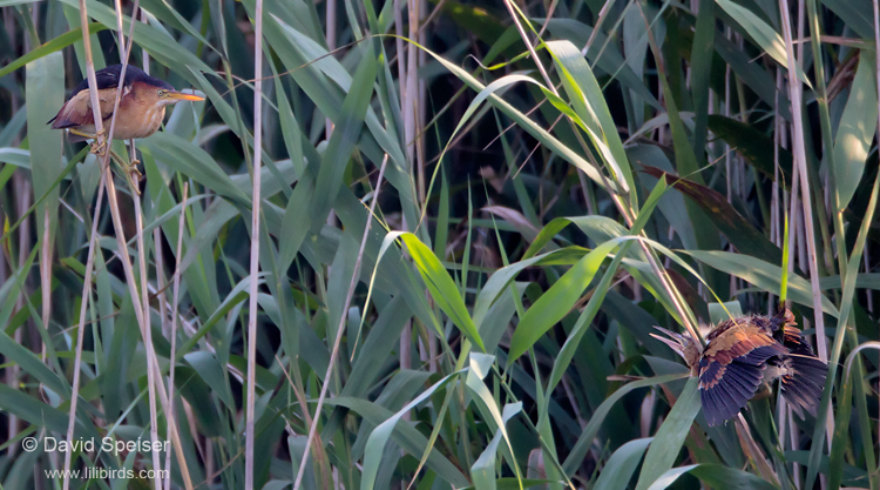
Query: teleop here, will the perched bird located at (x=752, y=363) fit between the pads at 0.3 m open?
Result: yep
